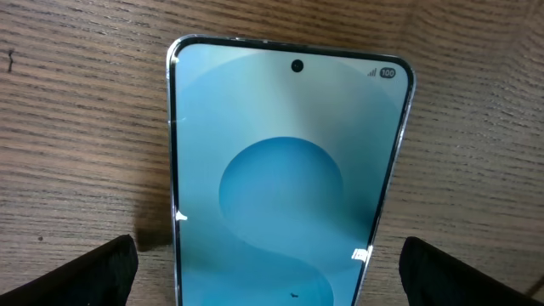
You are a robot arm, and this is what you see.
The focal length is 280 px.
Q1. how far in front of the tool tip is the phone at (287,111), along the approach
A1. 12 millimeters

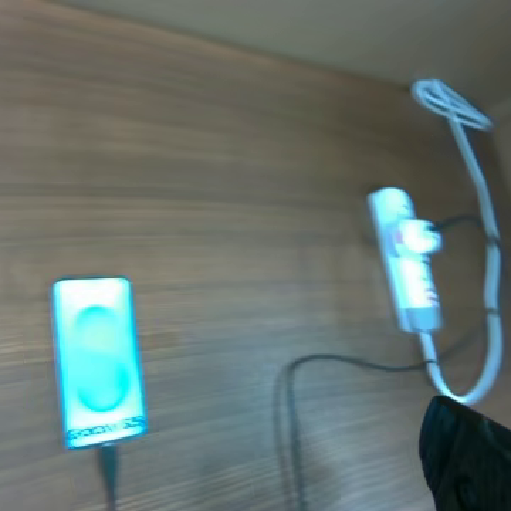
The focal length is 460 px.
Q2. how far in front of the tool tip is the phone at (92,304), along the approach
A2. 287 millimeters

